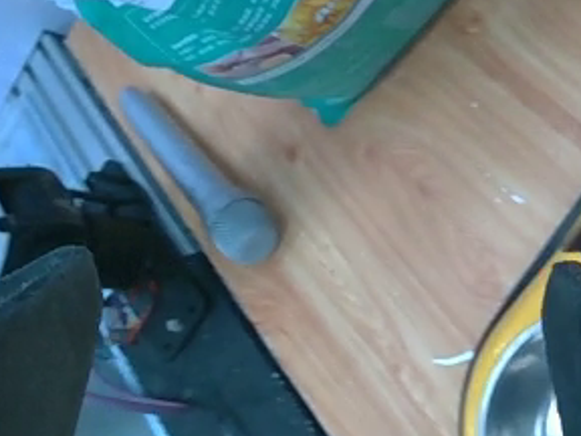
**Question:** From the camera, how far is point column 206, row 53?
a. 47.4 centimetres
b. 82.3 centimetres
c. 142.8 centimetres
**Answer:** a.

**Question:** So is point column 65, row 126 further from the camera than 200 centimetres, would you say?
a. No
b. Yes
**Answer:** a.

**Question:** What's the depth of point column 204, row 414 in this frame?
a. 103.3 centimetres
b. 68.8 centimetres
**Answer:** b.

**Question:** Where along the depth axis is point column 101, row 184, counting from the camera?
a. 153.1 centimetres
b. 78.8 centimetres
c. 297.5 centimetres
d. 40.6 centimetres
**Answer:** b.

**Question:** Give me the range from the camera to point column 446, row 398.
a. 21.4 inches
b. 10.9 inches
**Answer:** a.

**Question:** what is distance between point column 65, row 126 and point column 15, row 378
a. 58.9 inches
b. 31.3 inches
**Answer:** b.

